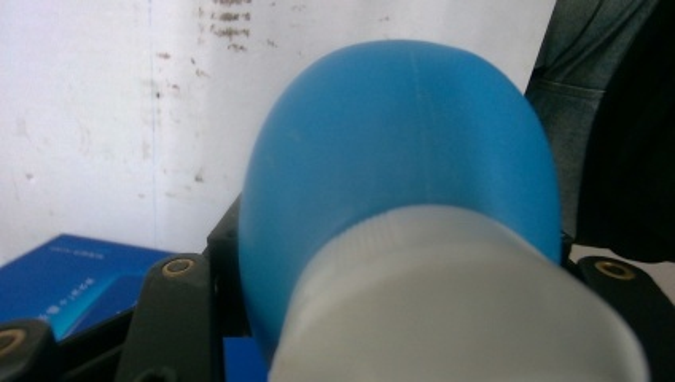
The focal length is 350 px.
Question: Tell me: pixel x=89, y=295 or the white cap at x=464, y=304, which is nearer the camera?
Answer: The white cap at x=464, y=304.

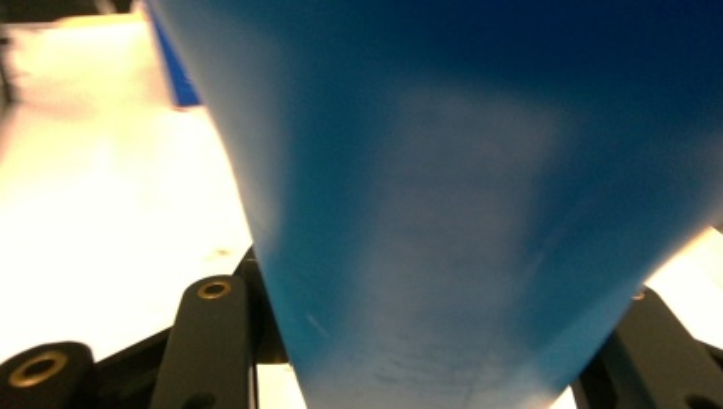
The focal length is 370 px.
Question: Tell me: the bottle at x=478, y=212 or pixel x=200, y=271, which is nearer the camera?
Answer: The bottle at x=478, y=212.

